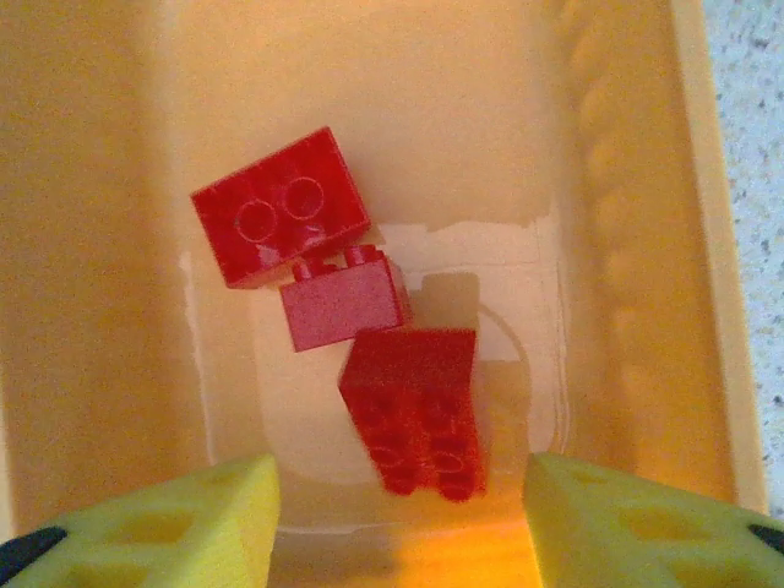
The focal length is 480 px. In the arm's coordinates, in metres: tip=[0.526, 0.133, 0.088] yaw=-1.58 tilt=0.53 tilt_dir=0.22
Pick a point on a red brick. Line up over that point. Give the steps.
Red brick: pixel (417, 410)
Going straight down, the gripper lands at: (412, 449)
Offset right in the picture ≈ 0.002 m
Offset up in the picture ≈ 0.010 m
Picture right, in the arm's axes = (cos(yaw), sin(yaw)) = (cos(-1.58), sin(-1.58)) = (-0.009, -1.000)
Picture up, in the arm's axes = (-sin(yaw), cos(yaw)) = (1.000, -0.009)
Move = offset right * picture right + offset up * picture up = 0.002 * (-0.009, -1.000) + 0.010 * (1.000, -0.009) = (0.010, -0.002) m
Goal = tip + move = (0.526, 0.133) + (0.010, -0.002) = (0.536, 0.131) m
Distance to move = sqrt(0.010^2 + (-0.002)^2) = 0.010 m
Already lined up (within 0.02 m)? 0.010 < 0.02, so yes
